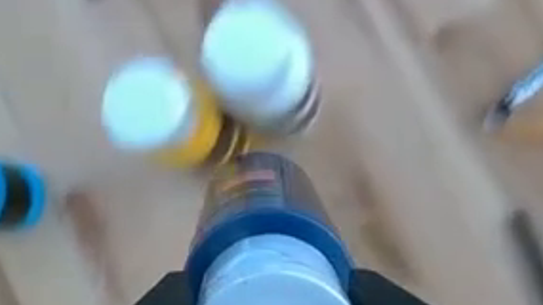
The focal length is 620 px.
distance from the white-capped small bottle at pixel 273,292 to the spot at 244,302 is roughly 0.4cm
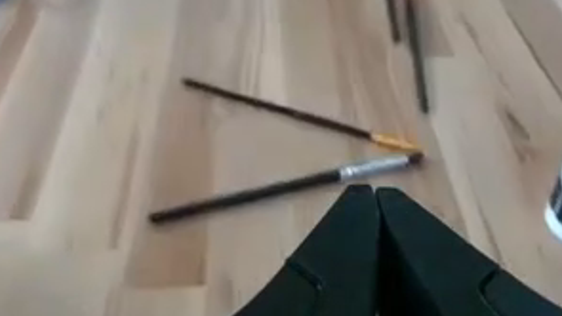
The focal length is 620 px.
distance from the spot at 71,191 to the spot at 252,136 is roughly 10.4cm
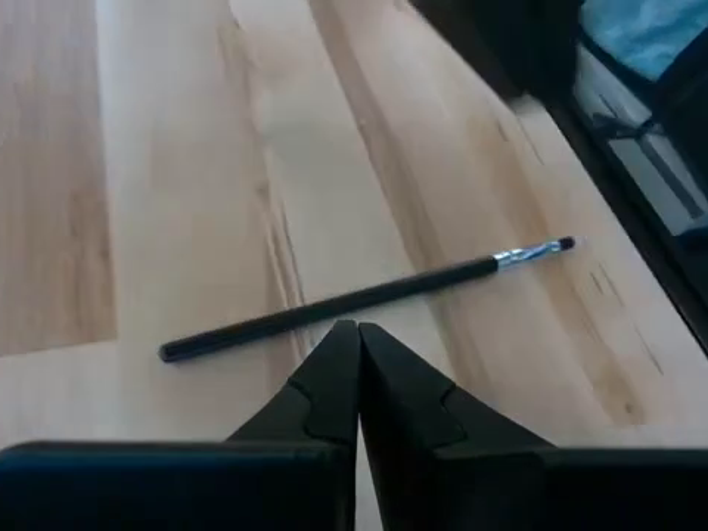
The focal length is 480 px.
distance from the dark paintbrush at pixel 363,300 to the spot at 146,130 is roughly 8.9cm
